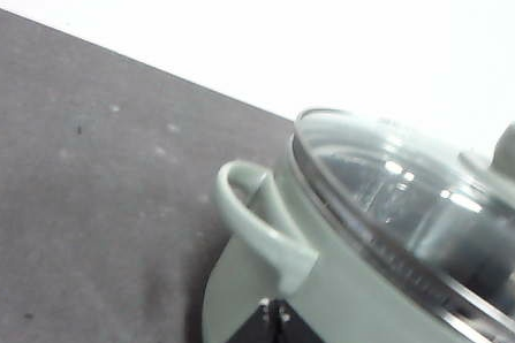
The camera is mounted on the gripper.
With respect to the gripper tips, the lateral displacement of the pot located at (389, 274) is 4.4 centimetres right.
Only counting the approach direction, the pot located at (389, 274) is forward of the fingertip plane by 6.5 centimetres.
